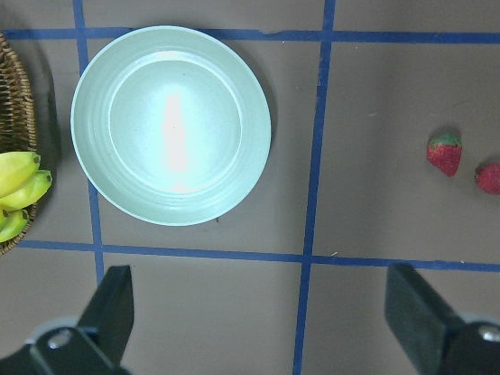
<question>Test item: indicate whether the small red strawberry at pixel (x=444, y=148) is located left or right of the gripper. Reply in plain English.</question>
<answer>Right.</answer>
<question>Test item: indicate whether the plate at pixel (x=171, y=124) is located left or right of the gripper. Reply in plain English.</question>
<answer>Left.</answer>
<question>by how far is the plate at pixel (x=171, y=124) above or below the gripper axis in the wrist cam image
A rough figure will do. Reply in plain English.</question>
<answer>Offset is 3 cm up.</answer>
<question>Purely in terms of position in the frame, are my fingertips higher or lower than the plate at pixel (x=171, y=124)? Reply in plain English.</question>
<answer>In the frame, the fingertips appear lower than the plate at pixel (x=171, y=124).</answer>
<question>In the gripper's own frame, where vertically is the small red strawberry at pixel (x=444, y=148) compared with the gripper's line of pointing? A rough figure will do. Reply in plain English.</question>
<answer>It's 1 cm up.</answer>
